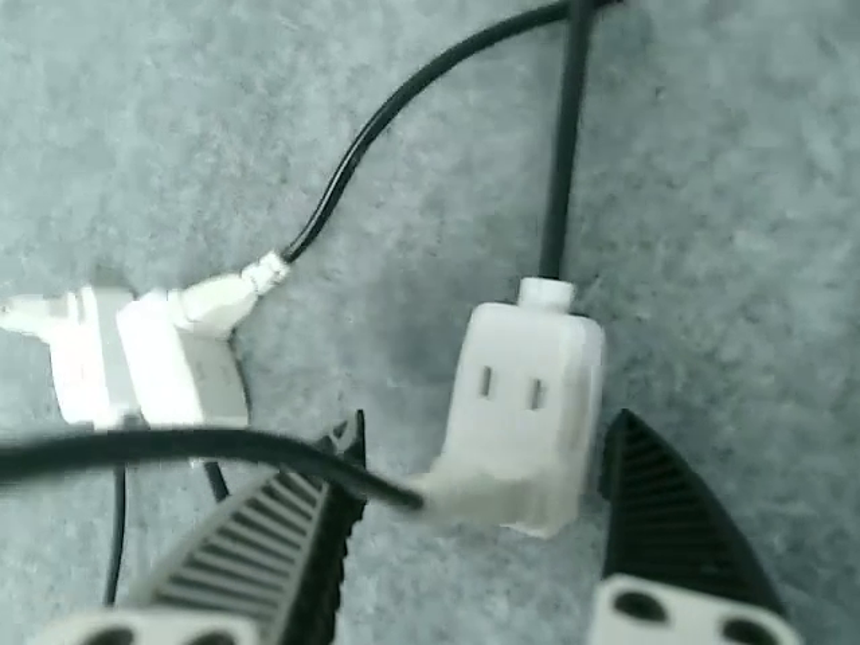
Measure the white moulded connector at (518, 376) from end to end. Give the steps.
Actual span ≈ 5.6 cm
Endpoints: (490, 523), (538, 278)
Span in the image = sqrt((538 - 490)^2 + (523 - 278)^2) = 250 px
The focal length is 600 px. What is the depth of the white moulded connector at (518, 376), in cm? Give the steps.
Depth = focal length * actual span / span in the image = 600 * 5.6 / 250 = 13.4 cm
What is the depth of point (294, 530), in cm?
9.0
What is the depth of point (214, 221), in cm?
22.1
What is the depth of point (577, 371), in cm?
13.3
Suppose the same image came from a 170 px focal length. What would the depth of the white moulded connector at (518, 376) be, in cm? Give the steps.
Depth = focal length * actual span / span in the image = 170 * 5.6 / 250 = 3.8 cm
